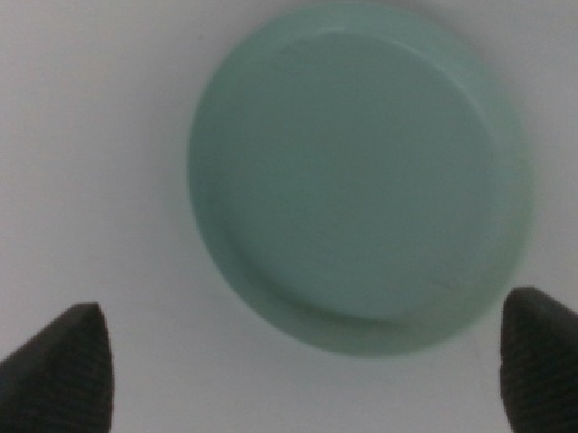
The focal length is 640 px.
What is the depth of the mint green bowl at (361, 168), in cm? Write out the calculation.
Actual size ~ 20.0 cm
Edge pixels: (360, 3), (360, 354)
Size in pixels = 354 - 3 = 351 px
Depth = focal length * actual size / size in pixels = 640 * 20.0 / 351 = 36.5 cm
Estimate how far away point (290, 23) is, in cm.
36.8
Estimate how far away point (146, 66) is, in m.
0.346
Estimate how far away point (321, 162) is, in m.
0.353
